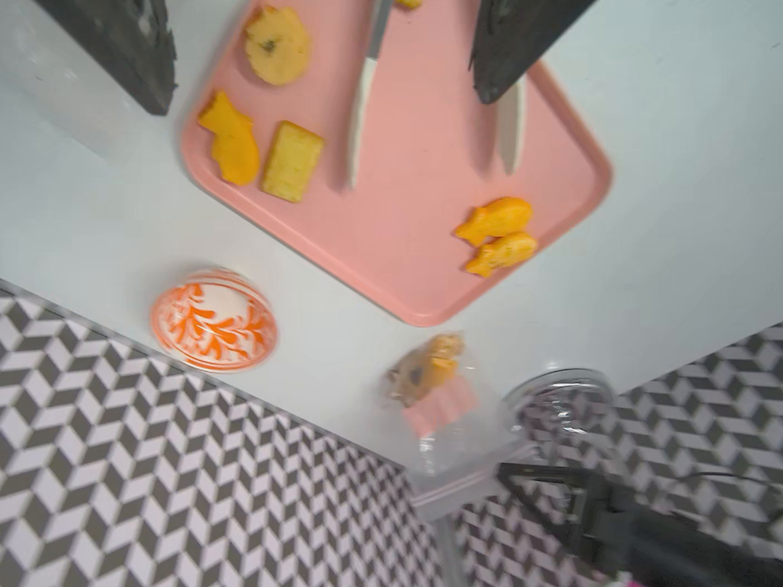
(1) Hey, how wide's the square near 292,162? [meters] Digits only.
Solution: 0.036
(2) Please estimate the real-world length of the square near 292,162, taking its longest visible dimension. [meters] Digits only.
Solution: 0.056
